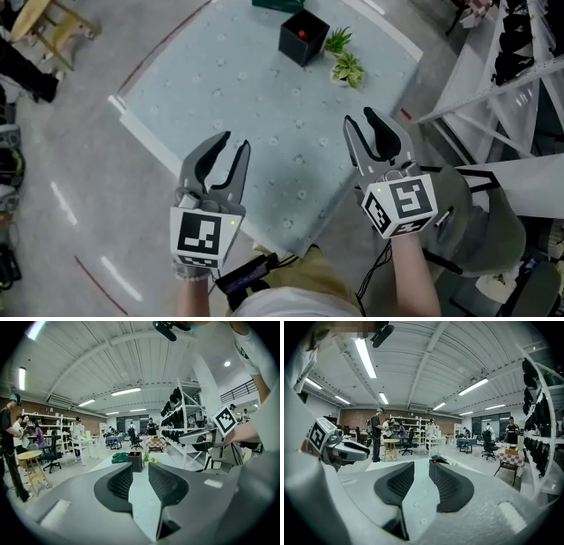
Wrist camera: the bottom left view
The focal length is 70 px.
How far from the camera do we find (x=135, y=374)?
1.743 meters

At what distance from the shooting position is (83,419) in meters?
3.490

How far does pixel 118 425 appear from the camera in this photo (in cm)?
448.9

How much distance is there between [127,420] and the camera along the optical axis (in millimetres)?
4409

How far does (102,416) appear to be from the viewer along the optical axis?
14.611 feet

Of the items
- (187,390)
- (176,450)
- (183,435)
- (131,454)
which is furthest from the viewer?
(176,450)

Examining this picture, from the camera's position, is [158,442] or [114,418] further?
[114,418]

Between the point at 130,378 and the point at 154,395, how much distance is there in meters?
1.675

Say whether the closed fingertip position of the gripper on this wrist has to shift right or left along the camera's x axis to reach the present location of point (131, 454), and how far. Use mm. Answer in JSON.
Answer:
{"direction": "left", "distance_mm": 74}

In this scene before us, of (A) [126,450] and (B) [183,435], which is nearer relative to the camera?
(B) [183,435]

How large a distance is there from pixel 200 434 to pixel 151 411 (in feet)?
14.091

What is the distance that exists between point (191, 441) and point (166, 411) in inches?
86.16

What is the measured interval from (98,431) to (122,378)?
161.71 inches

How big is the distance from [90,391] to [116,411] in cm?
222.5

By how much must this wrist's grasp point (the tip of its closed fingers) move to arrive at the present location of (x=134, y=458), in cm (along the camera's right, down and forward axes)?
(-4.6, 11.6, 28.6)

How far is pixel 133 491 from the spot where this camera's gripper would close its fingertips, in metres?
0.259

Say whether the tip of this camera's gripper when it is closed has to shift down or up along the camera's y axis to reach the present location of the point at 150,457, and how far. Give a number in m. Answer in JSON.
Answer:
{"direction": "down", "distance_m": 0.204}

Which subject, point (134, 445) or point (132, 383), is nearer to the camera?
point (132, 383)

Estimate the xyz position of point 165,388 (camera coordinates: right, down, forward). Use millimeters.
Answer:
(1000, -1741, 2266)

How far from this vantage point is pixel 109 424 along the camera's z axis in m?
4.562

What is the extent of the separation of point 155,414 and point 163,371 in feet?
8.838

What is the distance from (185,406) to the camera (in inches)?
39.56

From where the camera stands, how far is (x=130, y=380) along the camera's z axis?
1996 mm

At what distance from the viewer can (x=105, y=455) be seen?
253.7 cm

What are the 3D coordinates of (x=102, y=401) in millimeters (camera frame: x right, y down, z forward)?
(-2235, -1746, 3335)

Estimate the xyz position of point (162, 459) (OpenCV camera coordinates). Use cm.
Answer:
(19.8, 25.6, 56.3)

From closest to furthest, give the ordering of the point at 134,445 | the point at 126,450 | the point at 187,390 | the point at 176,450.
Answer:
the point at 187,390
the point at 176,450
the point at 126,450
the point at 134,445
